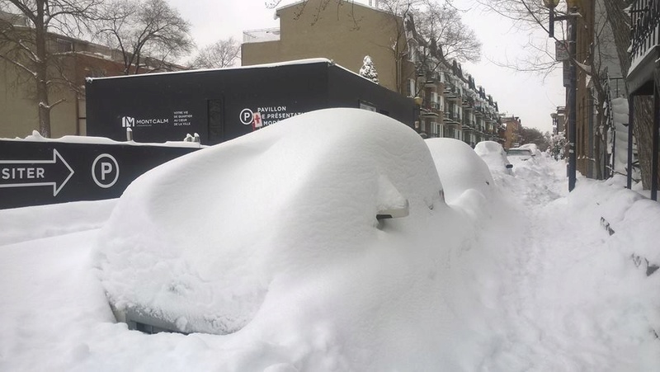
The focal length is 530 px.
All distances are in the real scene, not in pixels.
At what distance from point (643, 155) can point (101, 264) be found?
9.37 m

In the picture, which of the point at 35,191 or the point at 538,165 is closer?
the point at 35,191

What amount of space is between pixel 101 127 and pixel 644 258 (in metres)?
18.4

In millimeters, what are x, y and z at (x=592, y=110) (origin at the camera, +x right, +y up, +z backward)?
(10842, 3132, -21828)

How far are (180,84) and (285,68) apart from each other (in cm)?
396

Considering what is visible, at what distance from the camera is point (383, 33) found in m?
40.8

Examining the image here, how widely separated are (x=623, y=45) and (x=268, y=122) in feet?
33.4

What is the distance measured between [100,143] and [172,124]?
9.52m

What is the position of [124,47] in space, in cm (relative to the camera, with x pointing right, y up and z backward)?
(-1515, 1024, -3909)

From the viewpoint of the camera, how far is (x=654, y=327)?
385cm

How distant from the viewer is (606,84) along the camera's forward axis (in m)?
12.6

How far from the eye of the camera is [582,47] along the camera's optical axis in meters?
21.6

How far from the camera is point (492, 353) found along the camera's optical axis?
3.79m

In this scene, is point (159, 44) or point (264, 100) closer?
point (264, 100)

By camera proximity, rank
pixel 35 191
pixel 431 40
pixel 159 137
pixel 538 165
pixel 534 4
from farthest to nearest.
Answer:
pixel 431 40 > pixel 538 165 > pixel 159 137 > pixel 534 4 > pixel 35 191

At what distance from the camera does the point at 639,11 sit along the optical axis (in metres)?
7.15

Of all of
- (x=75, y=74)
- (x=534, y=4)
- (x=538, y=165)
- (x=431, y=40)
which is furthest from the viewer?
(x=75, y=74)

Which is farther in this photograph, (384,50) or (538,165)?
(384,50)

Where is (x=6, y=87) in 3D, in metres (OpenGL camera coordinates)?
(-21.90, 6.64, -35.78)

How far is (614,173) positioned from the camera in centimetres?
1233

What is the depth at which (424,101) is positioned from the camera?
55969mm

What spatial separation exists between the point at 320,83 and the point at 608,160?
8686 mm

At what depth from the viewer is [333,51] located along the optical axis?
42031mm
